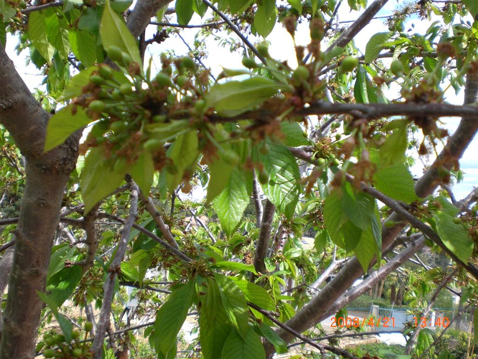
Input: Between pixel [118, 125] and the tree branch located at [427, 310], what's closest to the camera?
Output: pixel [118, 125]
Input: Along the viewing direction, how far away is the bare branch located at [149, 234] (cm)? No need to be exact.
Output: around 82 cm
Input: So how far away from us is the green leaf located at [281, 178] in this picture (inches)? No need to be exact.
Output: around 28 in
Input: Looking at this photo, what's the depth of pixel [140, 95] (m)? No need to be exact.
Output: around 0.55 m
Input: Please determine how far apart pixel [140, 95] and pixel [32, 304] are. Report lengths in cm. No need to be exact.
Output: around 38 cm
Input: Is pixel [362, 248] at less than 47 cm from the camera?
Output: no
